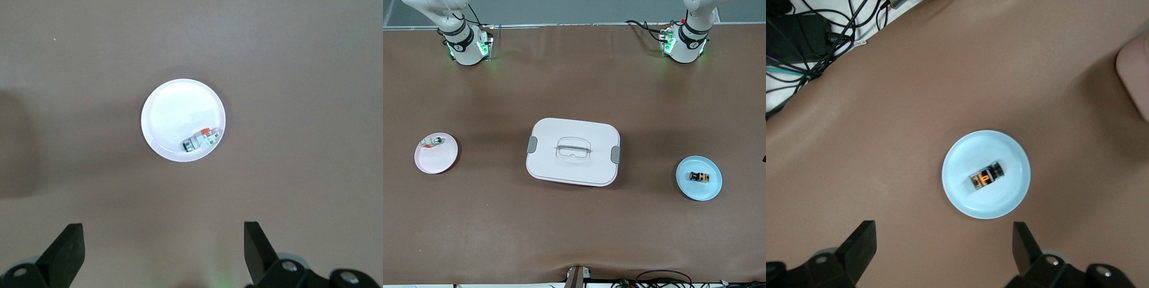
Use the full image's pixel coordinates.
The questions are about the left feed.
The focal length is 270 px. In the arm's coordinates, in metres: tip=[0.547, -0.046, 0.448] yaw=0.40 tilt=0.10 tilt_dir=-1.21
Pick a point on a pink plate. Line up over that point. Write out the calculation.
Pink plate: at (166, 116)
Where the gripper would land: (175, 111)
Gap right in the picture ≈ -0.019 m
Gap up in the picture ≈ -0.012 m
Picture right, in the arm's axes = (cos(yaw), sin(yaw)) = (cos(0.40), sin(0.40)) = (0.921, 0.389)
Picture up, in the arm's axes = (-sin(yaw), cos(yaw)) = (-0.389, 0.921)
Move = gap right · picture right + gap up · picture up = -0.019 · (0.921, 0.389) + (-0.012) · (-0.389, 0.921) = (-0.013, -0.018) m
Goal = tip + move = (0.547, -0.046) + (-0.013, -0.018) = (0.534, -0.064) m
Length of the move = √((-0.013)² + (-0.018)²) = 0.022 m
Lined up to begin with (within 0.02 m)? 0.022 ≥ 0.02, so no
